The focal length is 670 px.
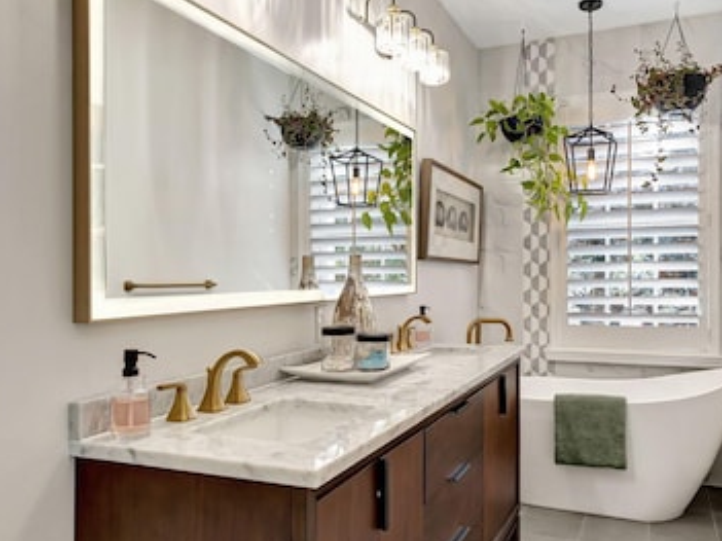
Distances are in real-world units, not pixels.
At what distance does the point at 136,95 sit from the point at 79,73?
0.19 metres

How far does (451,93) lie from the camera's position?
400cm

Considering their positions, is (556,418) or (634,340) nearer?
(556,418)

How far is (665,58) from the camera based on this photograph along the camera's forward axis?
13.3 feet

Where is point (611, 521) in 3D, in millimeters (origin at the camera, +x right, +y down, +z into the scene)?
(1277, 1275, 3381)

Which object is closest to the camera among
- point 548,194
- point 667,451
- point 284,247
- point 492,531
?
point 284,247

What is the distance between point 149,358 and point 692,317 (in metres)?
3.46

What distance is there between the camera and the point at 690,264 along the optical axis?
4013mm

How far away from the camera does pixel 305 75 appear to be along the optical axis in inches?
91.0

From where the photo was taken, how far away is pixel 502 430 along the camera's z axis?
109 inches

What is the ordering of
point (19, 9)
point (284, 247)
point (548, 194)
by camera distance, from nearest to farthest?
point (19, 9) → point (284, 247) → point (548, 194)

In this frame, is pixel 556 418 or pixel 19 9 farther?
pixel 556 418

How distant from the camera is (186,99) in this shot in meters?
1.77

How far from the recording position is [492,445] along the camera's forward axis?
2585 mm

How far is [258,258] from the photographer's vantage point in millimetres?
2058

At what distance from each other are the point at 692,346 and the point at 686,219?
772mm

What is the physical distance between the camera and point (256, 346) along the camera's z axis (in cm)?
207

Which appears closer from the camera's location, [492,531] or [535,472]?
[492,531]

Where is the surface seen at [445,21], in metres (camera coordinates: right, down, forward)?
(0.50, -1.46, 3.91)

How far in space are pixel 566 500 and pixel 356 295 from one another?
1919 mm

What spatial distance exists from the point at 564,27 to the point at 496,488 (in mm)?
2930

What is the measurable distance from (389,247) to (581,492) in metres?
1.71

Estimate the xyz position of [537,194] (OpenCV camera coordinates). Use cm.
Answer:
(111, -48, 415)
